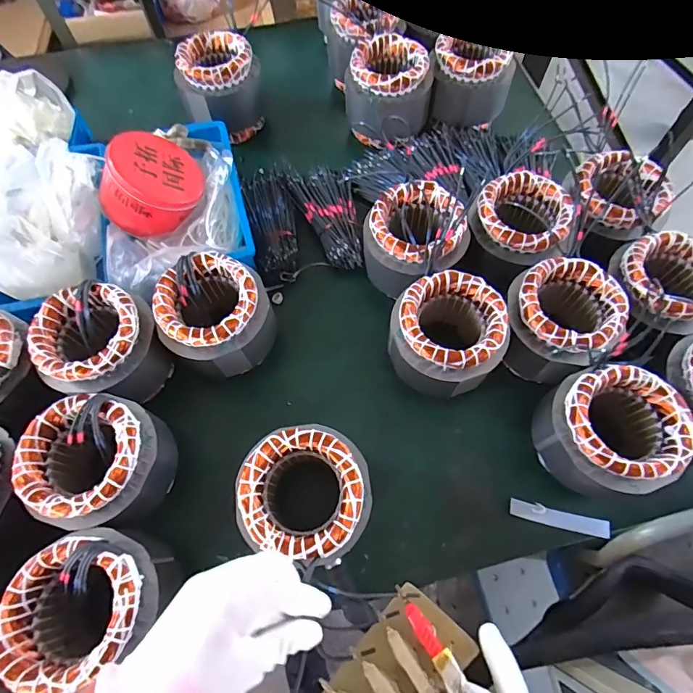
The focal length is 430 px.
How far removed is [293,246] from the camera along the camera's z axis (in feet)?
2.31

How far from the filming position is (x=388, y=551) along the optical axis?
546 millimetres

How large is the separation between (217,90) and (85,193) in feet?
1.00

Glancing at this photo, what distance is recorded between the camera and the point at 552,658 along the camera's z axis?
0.47 meters

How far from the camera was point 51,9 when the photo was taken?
103.9 centimetres

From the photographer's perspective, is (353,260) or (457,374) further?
(353,260)

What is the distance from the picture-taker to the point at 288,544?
42.7 cm

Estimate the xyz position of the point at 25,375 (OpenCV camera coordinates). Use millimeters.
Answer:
(-410, 37, 541)

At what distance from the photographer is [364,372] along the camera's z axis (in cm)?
63.2

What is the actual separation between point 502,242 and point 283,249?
13.29 inches

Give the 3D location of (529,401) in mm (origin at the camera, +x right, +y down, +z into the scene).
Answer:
(260, 78, 603)

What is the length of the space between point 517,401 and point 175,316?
0.48 m

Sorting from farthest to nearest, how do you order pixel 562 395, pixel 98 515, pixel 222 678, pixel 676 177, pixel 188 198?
pixel 676 177 → pixel 188 198 → pixel 562 395 → pixel 98 515 → pixel 222 678

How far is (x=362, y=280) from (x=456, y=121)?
36.7 centimetres

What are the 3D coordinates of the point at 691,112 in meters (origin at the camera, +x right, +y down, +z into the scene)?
(1.041, -0.705, 1.281)

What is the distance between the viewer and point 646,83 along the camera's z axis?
2181mm

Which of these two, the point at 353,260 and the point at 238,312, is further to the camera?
the point at 353,260

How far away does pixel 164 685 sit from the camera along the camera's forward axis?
10.45 inches

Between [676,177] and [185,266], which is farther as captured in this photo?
[676,177]

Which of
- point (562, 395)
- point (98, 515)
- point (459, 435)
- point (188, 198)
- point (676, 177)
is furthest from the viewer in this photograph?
point (676, 177)

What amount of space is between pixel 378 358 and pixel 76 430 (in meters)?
0.40

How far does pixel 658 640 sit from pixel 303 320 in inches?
22.43

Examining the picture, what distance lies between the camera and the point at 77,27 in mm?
1779
